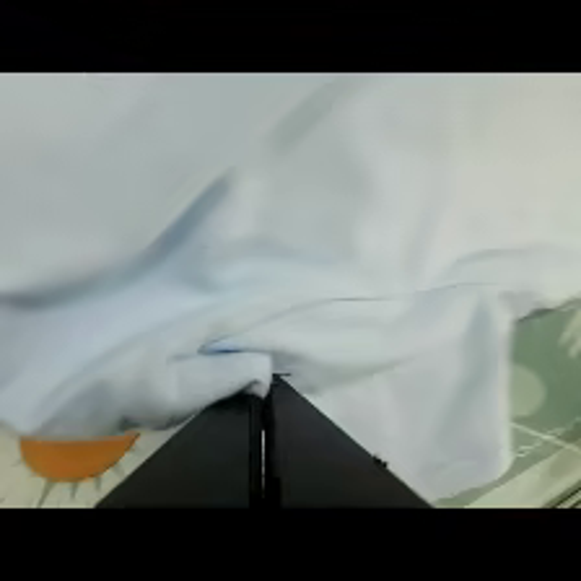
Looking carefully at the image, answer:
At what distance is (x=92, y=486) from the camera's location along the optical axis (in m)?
0.189

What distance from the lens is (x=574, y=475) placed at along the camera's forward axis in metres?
0.441

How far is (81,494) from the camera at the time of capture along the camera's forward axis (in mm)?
188

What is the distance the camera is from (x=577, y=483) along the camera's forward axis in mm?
450

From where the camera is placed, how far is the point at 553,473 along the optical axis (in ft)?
1.361

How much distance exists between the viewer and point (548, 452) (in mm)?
395

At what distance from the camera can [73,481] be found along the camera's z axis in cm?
18.4

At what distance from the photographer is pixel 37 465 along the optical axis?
17.6 centimetres
